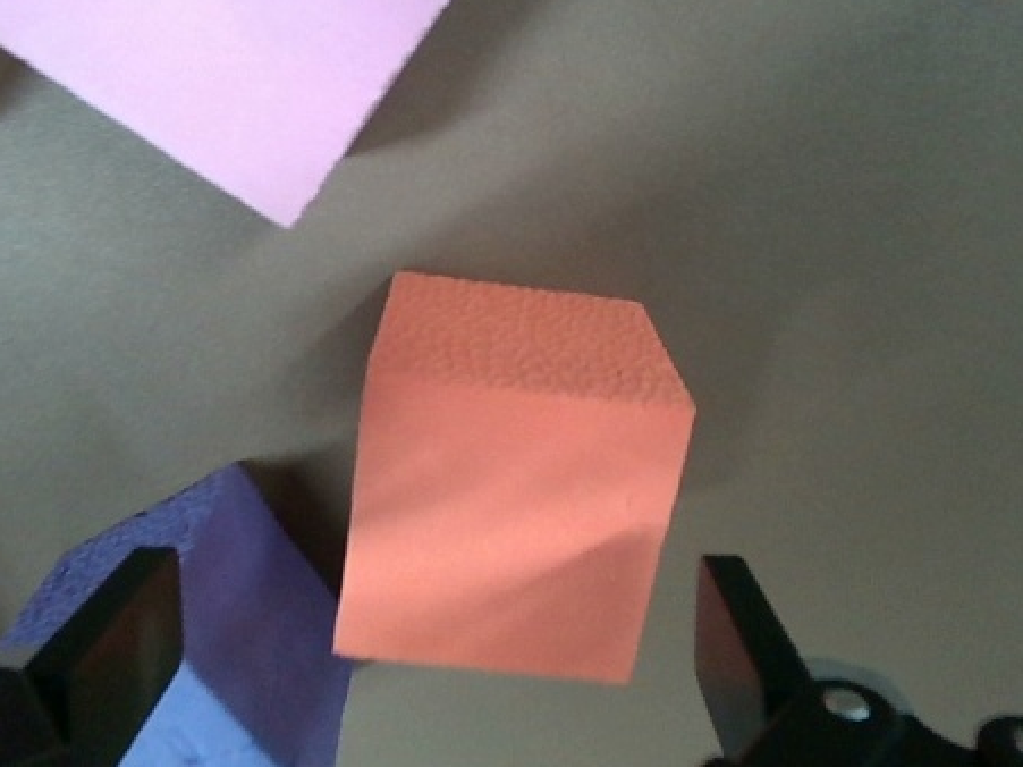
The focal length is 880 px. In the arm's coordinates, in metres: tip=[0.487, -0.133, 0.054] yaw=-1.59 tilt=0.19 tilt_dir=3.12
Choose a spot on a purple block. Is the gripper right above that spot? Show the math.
Purple block: pixel (216, 645)
Where the gripper would land: (440, 593)
Gap right in the image ≈ -0.049 m
Gap up in the image ≈ -0.021 m
Image right, in the arm's axes = (cos(yaw), sin(yaw)) = (cos(-1.59), sin(-1.59)) = (-0.019, -1.000)
Image up, in the arm's axes = (-sin(yaw), cos(yaw)) = (1.000, -0.019)
Move = gap right × image right + gap up × image up = -0.049 × (-0.019, -1.000) + (-0.021) × (1.000, -0.019) = (-0.020, 0.049) m
New position = tip + move = (0.487, -0.133) + (-0.020, 0.049) = (0.467, -0.084) m
Length of the move = √((-0.020)² + 0.049²) = 0.053 m
Lined up (within 0.02 m)? 0.053 ≥ 0.02, so no
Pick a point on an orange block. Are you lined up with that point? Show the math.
Orange block: pixel (511, 486)
Where the gripper would land: (440, 593)
Gap right in the image ≈ 0.014 m
Gap up in the image ≈ 0.023 m
Image right, in the arm's axes = (cos(yaw), sin(yaw)) = (cos(-1.59), sin(-1.59)) = (-0.019, -1.000)
Image up, in the arm's axes = (-sin(yaw), cos(yaw)) = (1.000, -0.019)
Move = gap right × image right + gap up × image up = 0.014 × (-0.019, -1.000) + 0.023 × (1.000, -0.019) = (0.023, -0.014) m
New position = tip + move = (0.487, -0.133) + (0.023, -0.014) = (0.510, -0.147) m
Length of the move = √(0.023² + (-0.014)²) = 0.027 m
Lined up (within 0.02 m)? 0.027 ≥ 0.02, so no
